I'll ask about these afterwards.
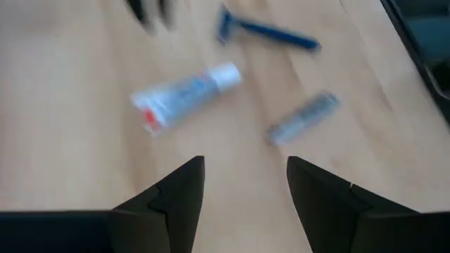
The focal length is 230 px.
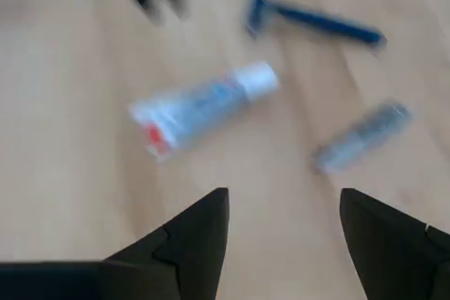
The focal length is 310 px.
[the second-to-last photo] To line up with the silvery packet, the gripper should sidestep right.
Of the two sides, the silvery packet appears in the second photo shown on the right.
